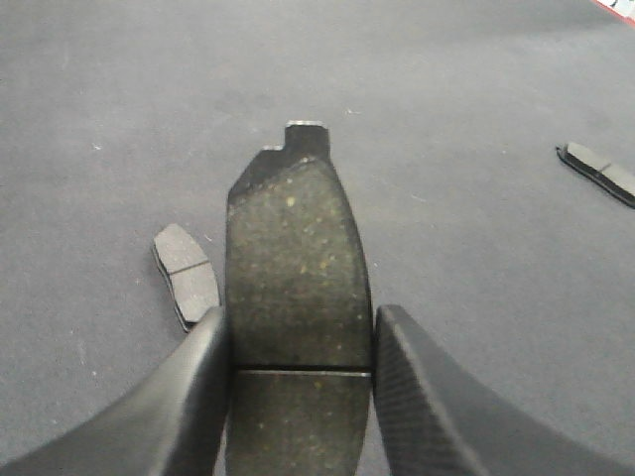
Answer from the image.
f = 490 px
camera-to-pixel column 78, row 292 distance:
36.9 cm
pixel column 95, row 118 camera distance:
51.3 cm
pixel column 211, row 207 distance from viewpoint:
44.3 cm
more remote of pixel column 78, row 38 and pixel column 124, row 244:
pixel column 78, row 38
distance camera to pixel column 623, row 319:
40.9 cm
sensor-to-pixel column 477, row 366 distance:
36.5 cm
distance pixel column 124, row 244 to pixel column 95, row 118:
18.0 cm
